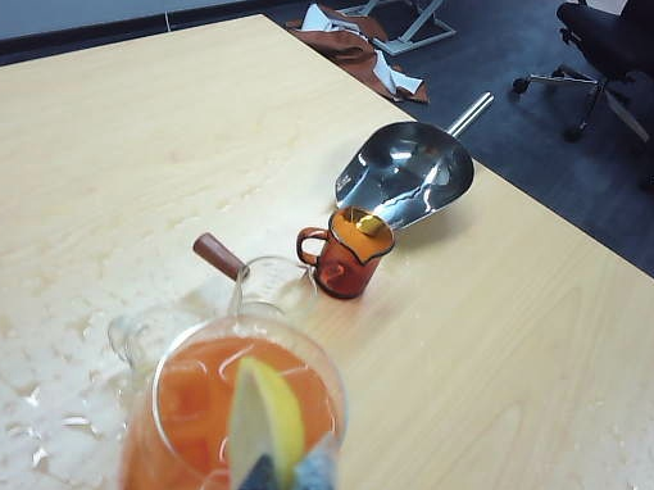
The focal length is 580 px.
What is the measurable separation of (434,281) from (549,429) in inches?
6.50

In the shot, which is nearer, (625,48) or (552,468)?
(552,468)

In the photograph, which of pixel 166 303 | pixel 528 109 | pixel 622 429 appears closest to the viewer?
pixel 166 303

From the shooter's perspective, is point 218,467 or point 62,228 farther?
point 62,228

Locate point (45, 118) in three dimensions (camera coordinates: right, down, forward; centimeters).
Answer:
(-26.5, -11.9, 55.8)

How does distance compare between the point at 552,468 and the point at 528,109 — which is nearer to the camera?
the point at 552,468

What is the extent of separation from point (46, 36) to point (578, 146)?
2.246m

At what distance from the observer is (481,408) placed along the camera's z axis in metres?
0.470

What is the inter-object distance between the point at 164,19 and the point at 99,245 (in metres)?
2.075

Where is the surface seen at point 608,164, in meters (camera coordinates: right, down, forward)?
(1.294, -0.369, 2.665)

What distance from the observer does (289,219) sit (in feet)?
1.847

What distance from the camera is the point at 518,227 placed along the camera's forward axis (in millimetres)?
676

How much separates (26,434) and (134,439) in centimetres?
20.2

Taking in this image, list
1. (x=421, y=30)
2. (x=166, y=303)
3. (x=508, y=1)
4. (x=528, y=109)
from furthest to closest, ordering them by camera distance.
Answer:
1. (x=508, y=1)
2. (x=421, y=30)
3. (x=528, y=109)
4. (x=166, y=303)

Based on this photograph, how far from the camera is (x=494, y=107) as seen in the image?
2.742m

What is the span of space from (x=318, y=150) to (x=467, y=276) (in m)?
0.221

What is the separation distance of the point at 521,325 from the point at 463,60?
8.986 feet

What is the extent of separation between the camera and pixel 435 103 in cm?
258.9

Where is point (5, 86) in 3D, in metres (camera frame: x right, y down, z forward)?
(-0.310, -0.153, 0.573)

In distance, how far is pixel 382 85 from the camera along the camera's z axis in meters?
2.537

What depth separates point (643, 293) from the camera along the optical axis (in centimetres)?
65.6

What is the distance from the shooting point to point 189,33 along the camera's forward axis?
75.9 cm

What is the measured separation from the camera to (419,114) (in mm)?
2457
